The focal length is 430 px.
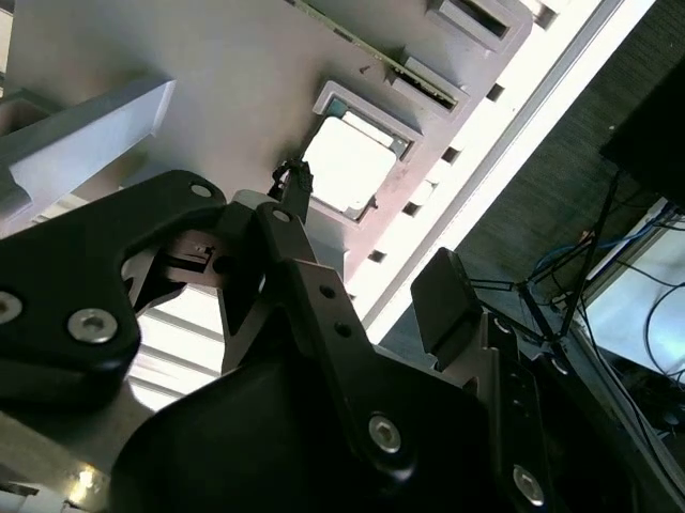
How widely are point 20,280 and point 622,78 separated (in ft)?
4.115

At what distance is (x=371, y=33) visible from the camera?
0.203m

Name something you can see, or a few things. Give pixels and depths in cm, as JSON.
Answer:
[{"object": "cpu", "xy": [348, 165], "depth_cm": 22.3}]

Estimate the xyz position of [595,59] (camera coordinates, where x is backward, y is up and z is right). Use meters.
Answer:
(-0.215, 0.099, 0.130)

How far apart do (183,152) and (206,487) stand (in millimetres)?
214

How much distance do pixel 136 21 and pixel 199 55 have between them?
32 mm

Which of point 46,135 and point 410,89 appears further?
point 410,89

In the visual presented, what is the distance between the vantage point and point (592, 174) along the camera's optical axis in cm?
113.5

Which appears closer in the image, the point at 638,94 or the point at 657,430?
the point at 638,94

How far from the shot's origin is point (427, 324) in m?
0.140

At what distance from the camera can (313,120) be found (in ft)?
0.744

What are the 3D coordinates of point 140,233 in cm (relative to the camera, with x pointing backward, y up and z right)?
(-8.5, 0.4, -4.0)

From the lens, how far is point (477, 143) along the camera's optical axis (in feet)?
0.785

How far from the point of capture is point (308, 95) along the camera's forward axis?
0.220 metres

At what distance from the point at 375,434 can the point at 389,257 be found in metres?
0.221

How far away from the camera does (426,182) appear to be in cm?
25.2

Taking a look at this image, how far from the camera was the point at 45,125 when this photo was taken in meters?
0.137

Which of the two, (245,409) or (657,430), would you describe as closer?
(245,409)
